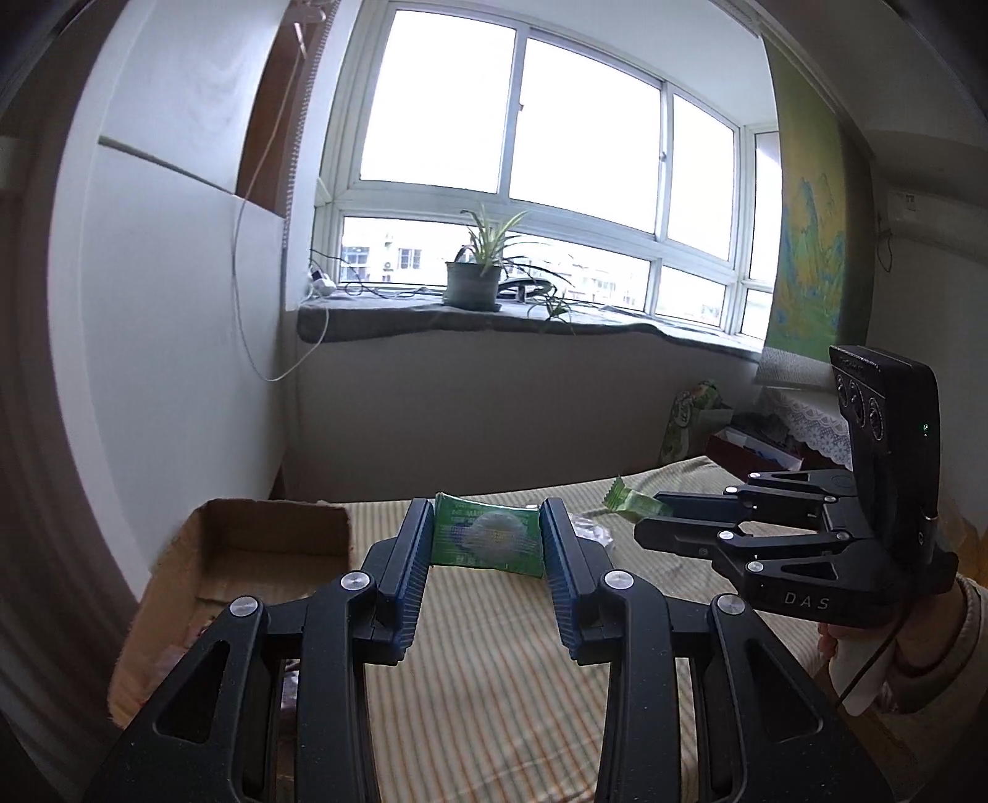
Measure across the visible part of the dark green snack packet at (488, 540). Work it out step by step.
True size: about 2.1 cm
Opposite edges: (485, 569), (493, 504)
Apparent size = sqrt((493 - 485)^2 + (569 - 504)^2) = 65 px
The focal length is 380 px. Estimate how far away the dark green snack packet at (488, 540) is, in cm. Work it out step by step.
Depth = focal length * true size / apparent size = 380 * 2.1 / 65 = 12.3 cm
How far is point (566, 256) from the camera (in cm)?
164.9
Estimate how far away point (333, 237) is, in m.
1.295
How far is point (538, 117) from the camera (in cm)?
134.9
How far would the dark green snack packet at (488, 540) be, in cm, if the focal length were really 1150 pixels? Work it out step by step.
Depth = focal length * true size / apparent size = 1150 * 2.1 / 65 = 37.2 cm
